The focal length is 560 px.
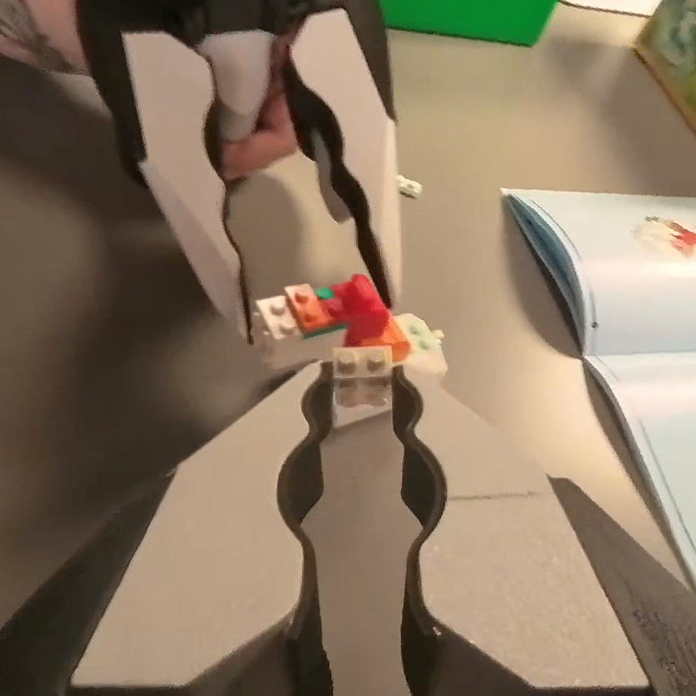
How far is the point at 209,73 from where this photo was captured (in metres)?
0.208

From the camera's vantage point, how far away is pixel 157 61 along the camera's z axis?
8.11 inches

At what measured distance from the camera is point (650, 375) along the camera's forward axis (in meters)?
0.270

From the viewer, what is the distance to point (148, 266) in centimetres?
26.6

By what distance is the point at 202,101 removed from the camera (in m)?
0.205

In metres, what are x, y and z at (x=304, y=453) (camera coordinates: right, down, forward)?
(-0.008, 0.020, 0.102)

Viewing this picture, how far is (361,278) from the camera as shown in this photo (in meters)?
0.198

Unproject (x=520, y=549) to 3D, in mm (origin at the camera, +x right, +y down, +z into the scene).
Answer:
(25, 30, 78)

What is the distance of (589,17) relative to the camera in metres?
0.546

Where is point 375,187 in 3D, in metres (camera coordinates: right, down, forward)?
(0.010, -0.056, 0.213)

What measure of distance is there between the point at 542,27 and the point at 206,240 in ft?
1.311

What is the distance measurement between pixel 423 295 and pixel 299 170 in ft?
0.349

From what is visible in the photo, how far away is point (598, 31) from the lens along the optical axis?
0.530 metres

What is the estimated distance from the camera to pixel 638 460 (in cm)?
24.1
